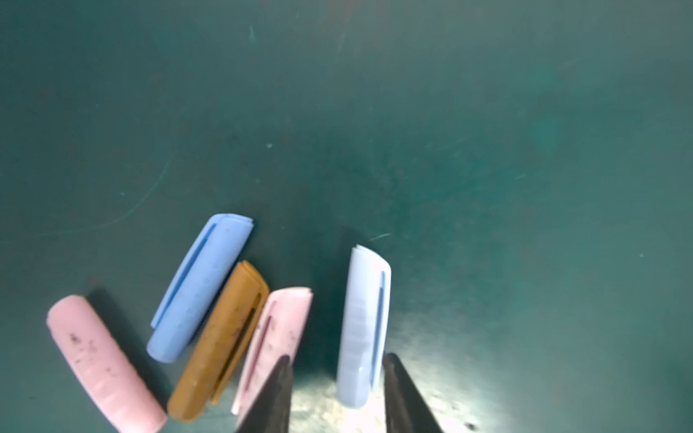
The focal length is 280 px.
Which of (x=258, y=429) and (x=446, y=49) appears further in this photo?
(x=446, y=49)

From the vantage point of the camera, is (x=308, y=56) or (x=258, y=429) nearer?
(x=258, y=429)

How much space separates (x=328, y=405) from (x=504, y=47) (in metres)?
0.172

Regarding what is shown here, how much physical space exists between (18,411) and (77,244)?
66 millimetres

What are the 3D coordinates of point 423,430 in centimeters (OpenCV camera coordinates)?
(1.8, 4.9, 6.8)

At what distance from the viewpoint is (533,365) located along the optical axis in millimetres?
130

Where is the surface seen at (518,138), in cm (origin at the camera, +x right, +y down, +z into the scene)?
(8.0, -3.4, 13.3)

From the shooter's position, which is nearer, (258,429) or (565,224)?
(258,429)

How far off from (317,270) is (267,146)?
0.181 ft

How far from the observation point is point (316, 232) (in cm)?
12.1

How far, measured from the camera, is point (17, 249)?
10.8 centimetres

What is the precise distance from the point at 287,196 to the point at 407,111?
65 millimetres

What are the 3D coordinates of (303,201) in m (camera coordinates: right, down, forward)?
(-0.019, -0.006, 0.121)

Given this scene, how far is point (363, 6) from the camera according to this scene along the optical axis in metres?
0.127

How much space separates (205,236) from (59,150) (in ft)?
0.236

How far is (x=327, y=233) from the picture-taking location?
0.398 ft

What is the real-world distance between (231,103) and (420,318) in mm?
122

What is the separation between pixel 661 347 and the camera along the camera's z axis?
0.450 ft

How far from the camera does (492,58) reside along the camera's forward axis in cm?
13.2

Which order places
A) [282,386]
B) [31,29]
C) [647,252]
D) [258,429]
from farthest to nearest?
[647,252]
[31,29]
[282,386]
[258,429]

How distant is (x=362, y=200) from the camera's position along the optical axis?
124 millimetres

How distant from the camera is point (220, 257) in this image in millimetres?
106

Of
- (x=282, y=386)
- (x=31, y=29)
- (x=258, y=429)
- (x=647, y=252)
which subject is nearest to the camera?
(x=258, y=429)
